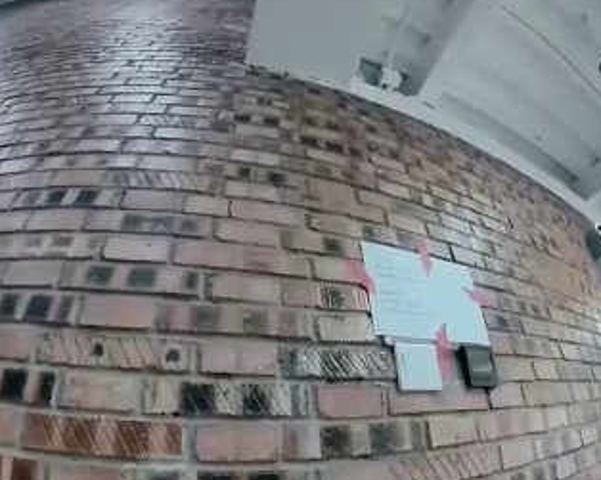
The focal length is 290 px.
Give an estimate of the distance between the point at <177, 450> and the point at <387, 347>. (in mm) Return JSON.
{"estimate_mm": 371}
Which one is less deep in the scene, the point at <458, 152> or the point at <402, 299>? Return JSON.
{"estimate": "point at <402, 299>"}
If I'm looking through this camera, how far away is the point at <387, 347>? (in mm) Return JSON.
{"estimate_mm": 462}
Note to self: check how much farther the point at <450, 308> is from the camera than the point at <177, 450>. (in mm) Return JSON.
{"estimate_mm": 278}
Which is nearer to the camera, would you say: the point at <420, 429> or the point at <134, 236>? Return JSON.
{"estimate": "point at <420, 429>"}
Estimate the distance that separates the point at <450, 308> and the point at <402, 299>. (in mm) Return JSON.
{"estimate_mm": 123}
